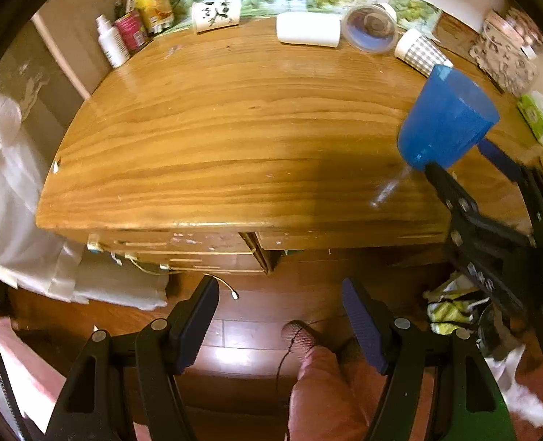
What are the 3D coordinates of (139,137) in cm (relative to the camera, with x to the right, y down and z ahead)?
(-15.2, -9.6, 21.2)

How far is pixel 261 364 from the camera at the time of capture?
30.04 inches

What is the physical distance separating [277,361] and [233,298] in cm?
31.4

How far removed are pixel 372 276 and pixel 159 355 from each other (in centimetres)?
91.1

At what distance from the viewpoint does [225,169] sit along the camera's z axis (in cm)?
19.0

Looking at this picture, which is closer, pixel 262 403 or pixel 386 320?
pixel 386 320

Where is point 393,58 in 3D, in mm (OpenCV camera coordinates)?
(197, -267, 254)

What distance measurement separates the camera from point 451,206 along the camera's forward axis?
10.9 cm

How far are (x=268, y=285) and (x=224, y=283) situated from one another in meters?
0.174

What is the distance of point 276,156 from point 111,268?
0.647 meters

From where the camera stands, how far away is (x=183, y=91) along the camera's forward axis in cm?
23.2

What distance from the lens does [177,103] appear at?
8.86 inches

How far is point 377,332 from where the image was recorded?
0.222 feet

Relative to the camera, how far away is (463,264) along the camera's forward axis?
9.1cm

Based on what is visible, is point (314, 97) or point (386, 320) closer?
point (386, 320)

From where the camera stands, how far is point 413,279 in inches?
31.75

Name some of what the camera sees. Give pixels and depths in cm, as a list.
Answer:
- cup (447, 121): 11.4 cm

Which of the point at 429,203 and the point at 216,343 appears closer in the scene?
the point at 429,203
